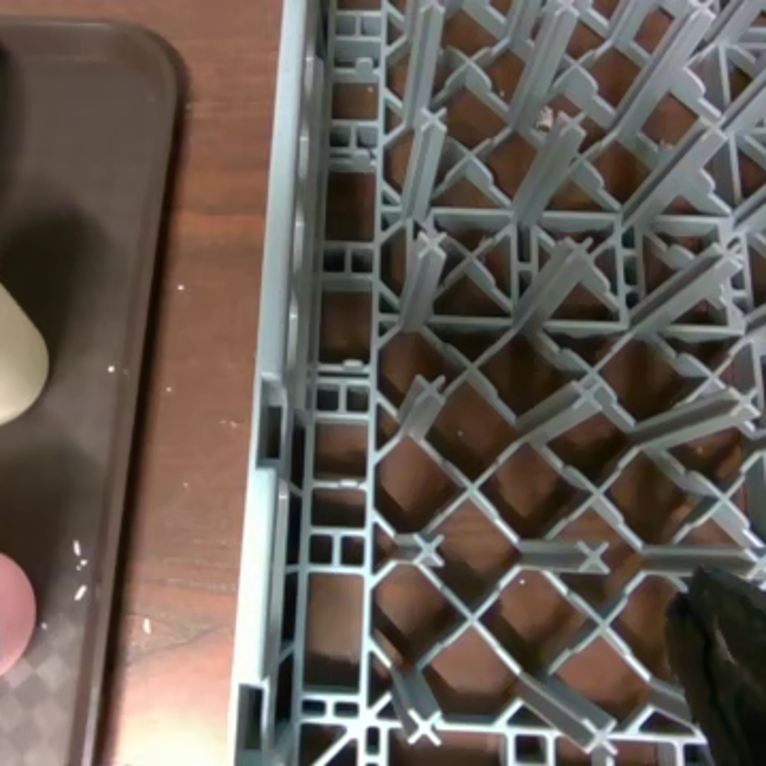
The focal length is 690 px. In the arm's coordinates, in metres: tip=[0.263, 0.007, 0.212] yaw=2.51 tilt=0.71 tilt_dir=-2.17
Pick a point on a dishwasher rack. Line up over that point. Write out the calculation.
Dishwasher rack: pixel (635, 362)
Where the gripper would land: (340, 595)
Error right in the image ≈ 0.139 m
Error up in the image ≈ 0.105 m
Image right, in the arm's axes = (cos(yaw), sin(yaw)) = (cos(2.51), sin(2.51)) = (-0.807, 0.590)
Image up, in the arm's axes = (-sin(yaw), cos(yaw)) = (-0.590, -0.807)
Move = error right × image right + error up × image up = 0.139 × (-0.807, 0.590) + 0.105 × (-0.590, -0.807) = (-0.174, -0.003) m
New position = tip + move = (0.263, 0.007) + (-0.174, -0.003) = (0.089, 0.004) m
Length of the move = √((-0.174)² + (-0.003)²) = 0.174 m
Lined up already (within 0.02 m)? 0.174 ≥ 0.02, so no
